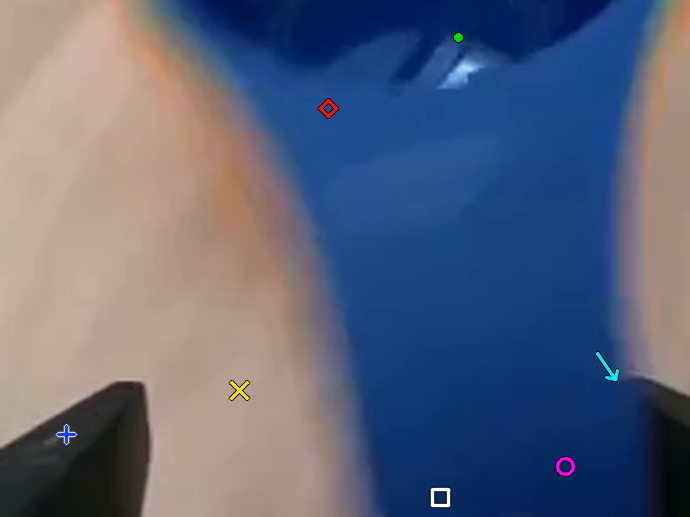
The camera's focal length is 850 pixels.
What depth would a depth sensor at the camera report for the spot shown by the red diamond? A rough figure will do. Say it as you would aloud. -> eleven centimetres
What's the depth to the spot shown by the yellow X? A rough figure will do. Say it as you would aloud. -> fifteen centimetres
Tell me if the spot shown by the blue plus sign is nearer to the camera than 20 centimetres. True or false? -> true
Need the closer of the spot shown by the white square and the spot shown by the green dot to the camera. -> the spot shown by the white square
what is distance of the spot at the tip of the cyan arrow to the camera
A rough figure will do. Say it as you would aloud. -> ten centimetres
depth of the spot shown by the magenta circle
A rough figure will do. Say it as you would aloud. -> ten centimetres
